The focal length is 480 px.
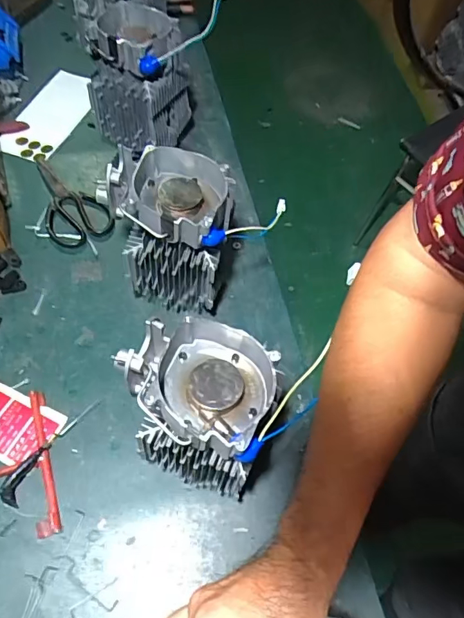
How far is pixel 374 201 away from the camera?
5.945ft

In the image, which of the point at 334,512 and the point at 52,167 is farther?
the point at 52,167

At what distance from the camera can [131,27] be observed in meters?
0.714

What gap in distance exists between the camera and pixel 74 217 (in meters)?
0.772

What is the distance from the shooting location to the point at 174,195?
0.555 meters

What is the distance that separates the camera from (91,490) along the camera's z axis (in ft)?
1.847

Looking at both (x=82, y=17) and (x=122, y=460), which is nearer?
(x=122, y=460)

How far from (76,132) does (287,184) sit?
1.234 m

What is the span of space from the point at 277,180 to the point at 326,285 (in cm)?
51.8

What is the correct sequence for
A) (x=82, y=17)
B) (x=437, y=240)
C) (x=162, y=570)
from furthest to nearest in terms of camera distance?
1. (x=82, y=17)
2. (x=162, y=570)
3. (x=437, y=240)

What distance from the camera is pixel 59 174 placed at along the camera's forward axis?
81.8 cm

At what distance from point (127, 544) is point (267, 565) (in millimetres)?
268

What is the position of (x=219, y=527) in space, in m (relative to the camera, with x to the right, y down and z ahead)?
(-0.015, 0.260, 0.558)

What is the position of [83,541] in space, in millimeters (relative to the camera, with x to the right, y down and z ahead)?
(-171, 269, 537)

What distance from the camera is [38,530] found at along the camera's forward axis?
21.09 inches

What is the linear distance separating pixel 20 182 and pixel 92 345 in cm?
32.9

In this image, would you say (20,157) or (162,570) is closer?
(162,570)

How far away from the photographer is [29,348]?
65.4 centimetres

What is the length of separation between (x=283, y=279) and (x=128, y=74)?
3.287 feet

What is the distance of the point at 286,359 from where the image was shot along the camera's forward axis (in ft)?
2.237

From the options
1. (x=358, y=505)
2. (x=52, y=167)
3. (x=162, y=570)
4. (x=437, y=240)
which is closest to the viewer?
(x=437, y=240)

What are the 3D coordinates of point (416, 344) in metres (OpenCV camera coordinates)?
(0.127, 0.025, 0.329)

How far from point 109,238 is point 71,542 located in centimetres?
43.3
